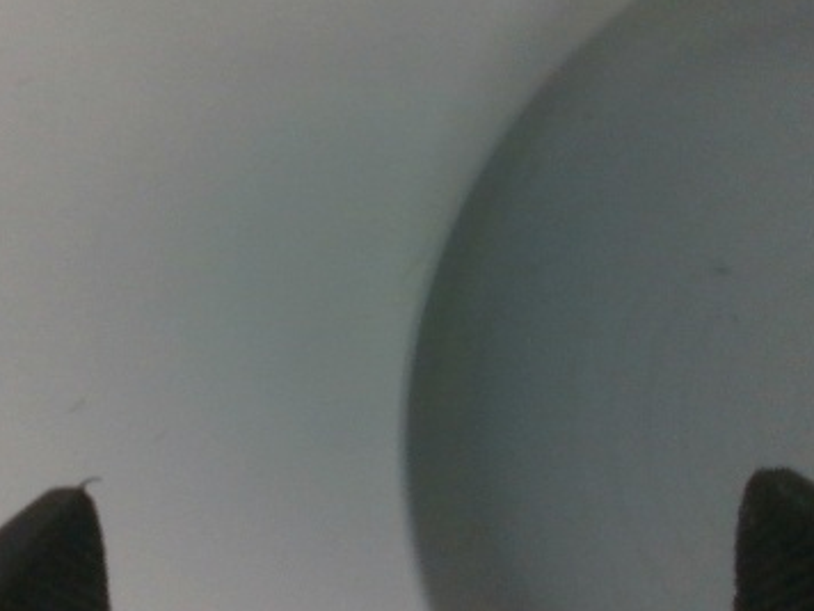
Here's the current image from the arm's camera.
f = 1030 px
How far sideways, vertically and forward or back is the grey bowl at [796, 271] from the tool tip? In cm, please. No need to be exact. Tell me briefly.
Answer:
Looks like 7 centimetres to the right, 1 centimetre up and 8 centimetres forward.
